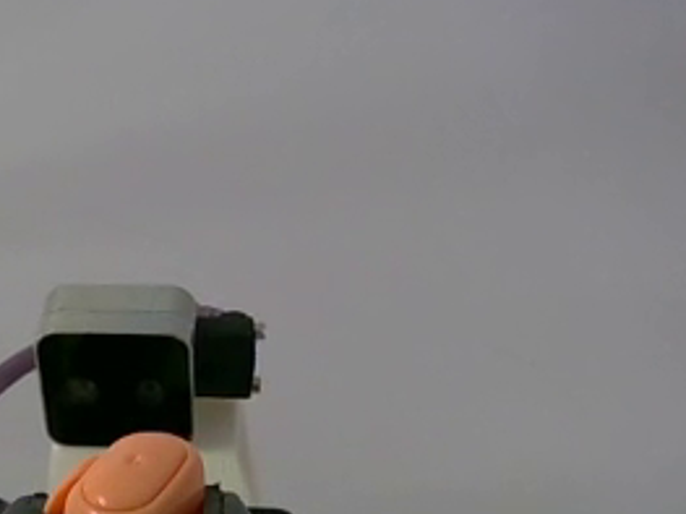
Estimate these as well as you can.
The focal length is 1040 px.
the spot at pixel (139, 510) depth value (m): 0.128
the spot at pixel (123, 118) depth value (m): 0.637
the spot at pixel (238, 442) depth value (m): 0.283
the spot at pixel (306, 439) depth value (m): 0.672
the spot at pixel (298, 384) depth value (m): 0.665
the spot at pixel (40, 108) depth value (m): 0.637
